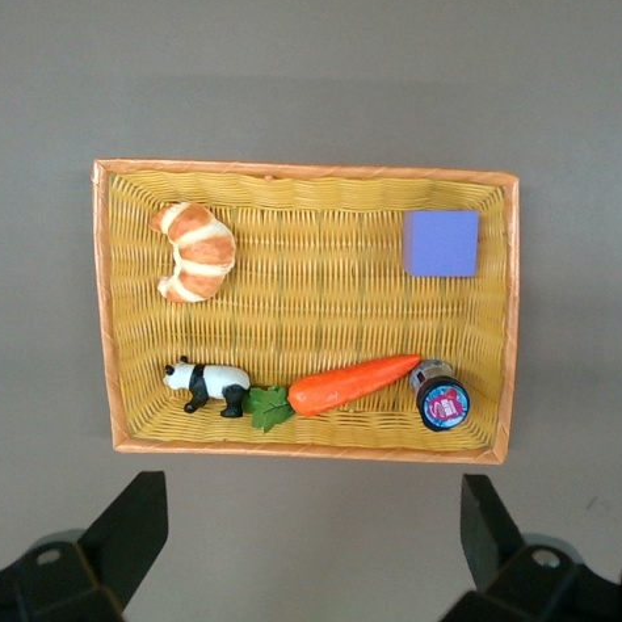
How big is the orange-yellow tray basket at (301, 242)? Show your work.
Real size: about 39.5 cm
Opposite edges: (99, 304), (517, 317)
Size in the image = sqrt((517 - 99)^2 + (317 - 304)^2) = 418 px
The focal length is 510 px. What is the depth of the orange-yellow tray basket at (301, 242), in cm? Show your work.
Distance = focal length * real size / size in the image = 510 * 39.5 / 418 = 48.2 cm
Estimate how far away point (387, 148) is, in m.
0.523
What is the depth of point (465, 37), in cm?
50.7
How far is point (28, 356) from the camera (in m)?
0.553
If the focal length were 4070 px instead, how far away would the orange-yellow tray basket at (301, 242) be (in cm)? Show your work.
Distance = focal length * real size / size in the image = 4070 * 39.5 / 418 = 384.6 cm
